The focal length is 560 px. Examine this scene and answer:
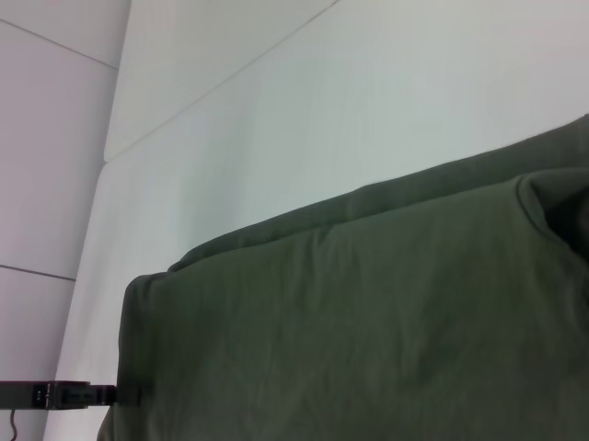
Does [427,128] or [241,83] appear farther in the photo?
[241,83]

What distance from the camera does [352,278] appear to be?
381 mm

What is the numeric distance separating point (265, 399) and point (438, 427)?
0.161 metres

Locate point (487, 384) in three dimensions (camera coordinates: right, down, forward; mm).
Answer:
(94, 82, 284)

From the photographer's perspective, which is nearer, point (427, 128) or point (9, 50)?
point (427, 128)

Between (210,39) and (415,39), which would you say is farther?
(210,39)

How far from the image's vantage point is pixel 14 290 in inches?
34.22

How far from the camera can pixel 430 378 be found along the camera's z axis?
0.312 m

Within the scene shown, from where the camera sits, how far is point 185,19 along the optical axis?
0.800 metres

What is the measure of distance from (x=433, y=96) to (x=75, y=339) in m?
0.673

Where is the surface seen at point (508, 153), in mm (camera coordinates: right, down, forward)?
(113, -37, 306)

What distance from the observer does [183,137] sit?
0.702 meters

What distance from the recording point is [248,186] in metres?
0.538

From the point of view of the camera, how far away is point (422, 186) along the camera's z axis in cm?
34.8

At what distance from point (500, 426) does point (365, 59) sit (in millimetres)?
290

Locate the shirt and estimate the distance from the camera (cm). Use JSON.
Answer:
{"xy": [369, 322], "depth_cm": 35.9}

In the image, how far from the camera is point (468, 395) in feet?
0.954

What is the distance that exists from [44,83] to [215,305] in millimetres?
629
